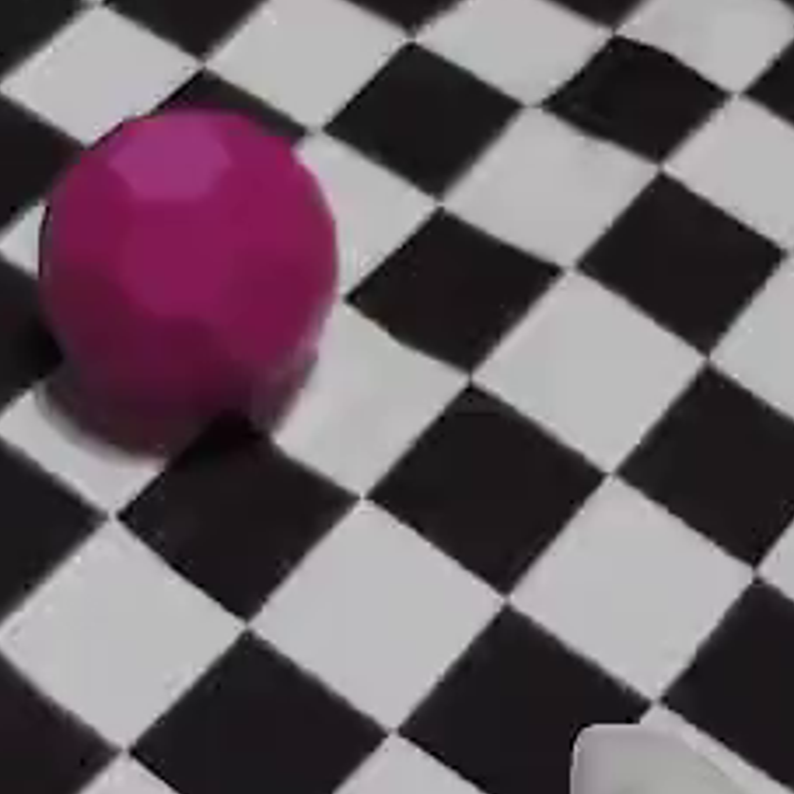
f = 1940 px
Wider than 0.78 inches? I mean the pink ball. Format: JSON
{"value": true}
